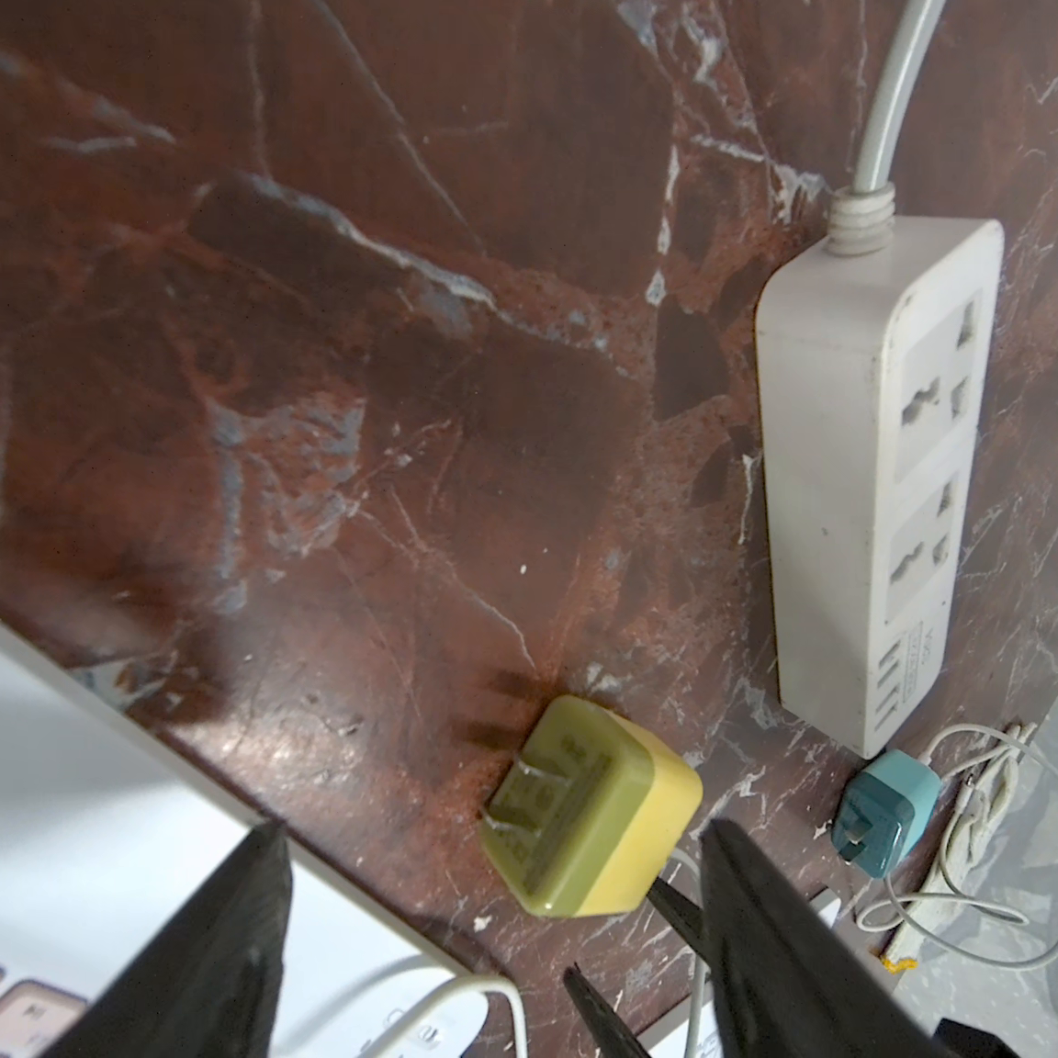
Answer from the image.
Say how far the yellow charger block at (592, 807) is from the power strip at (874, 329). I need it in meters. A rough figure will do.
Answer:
0.11 meters
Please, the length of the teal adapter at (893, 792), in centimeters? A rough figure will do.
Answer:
6 centimeters
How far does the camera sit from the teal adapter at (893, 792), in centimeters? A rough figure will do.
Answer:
29 centimeters
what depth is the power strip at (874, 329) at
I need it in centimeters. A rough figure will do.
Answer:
13 centimeters
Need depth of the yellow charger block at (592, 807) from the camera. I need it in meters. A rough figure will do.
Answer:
0.14 meters
